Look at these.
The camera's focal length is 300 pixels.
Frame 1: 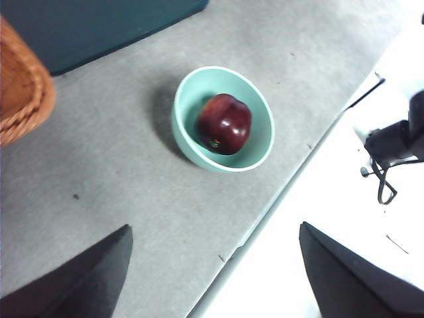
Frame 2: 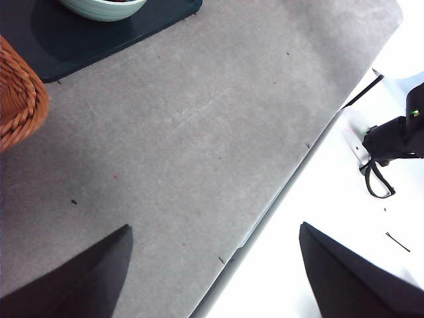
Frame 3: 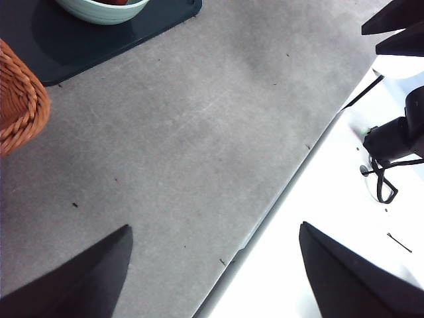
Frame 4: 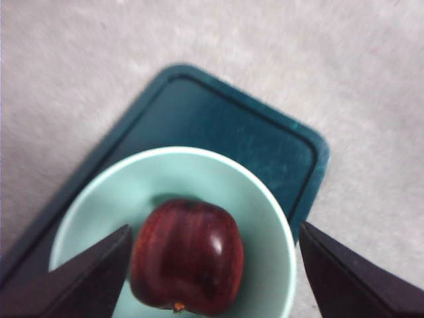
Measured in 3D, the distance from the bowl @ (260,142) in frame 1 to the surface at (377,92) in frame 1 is 36.5 cm.
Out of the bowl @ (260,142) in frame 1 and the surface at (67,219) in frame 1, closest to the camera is the surface at (67,219) in frame 1.
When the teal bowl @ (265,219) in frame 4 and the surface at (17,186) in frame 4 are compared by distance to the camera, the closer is the teal bowl @ (265,219) in frame 4.
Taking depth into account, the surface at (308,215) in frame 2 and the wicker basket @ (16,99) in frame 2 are 34.2 cm apart.
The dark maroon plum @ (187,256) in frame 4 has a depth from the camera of 16.2 cm.
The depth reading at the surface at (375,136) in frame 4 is 27.5 cm.
